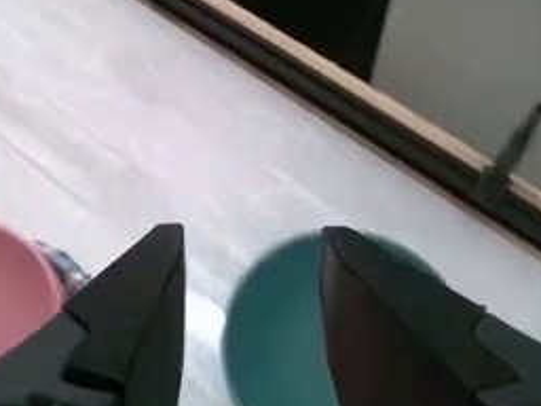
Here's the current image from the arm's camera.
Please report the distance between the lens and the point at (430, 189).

53.7 cm

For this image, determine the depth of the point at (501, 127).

160.9 cm

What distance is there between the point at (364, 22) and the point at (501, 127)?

53.6 cm

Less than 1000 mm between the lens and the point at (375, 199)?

yes

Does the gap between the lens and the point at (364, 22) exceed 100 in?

no

